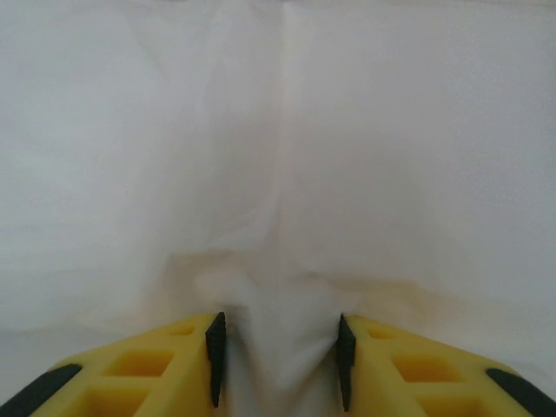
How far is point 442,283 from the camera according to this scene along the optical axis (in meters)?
0.086

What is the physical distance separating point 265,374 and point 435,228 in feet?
0.189

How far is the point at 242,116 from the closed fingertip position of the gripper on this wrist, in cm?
6.1

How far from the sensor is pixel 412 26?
103 millimetres

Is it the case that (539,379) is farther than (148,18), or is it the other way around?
(148,18)

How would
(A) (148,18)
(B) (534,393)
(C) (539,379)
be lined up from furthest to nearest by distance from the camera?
(A) (148,18), (C) (539,379), (B) (534,393)

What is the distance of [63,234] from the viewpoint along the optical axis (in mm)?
88

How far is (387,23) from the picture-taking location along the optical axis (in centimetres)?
10.4

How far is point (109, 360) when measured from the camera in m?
0.066

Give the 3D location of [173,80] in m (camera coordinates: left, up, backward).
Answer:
(0.030, 0.038, -0.100)

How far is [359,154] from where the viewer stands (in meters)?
0.095

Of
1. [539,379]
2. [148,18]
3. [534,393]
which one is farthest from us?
[148,18]

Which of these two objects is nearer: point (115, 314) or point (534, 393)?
point (534, 393)

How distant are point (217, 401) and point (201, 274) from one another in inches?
1.30

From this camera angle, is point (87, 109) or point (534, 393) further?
point (87, 109)

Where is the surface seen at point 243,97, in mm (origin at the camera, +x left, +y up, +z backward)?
(9, 32, -99)

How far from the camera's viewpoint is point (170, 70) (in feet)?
0.330

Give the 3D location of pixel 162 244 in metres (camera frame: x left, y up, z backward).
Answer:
(0.029, -0.009, -0.087)

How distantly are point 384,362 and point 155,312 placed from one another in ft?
0.177

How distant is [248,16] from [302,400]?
112mm

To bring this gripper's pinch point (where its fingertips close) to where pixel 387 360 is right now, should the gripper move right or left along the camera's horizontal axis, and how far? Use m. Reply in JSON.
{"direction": "right", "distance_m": 0.021}

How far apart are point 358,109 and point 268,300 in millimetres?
58

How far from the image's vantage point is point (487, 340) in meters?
0.083

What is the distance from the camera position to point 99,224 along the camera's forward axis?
89 mm

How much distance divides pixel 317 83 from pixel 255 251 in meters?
0.052

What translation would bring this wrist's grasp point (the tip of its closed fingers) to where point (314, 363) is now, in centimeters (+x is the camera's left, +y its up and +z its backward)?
(-0.8, -0.6, 0.8)
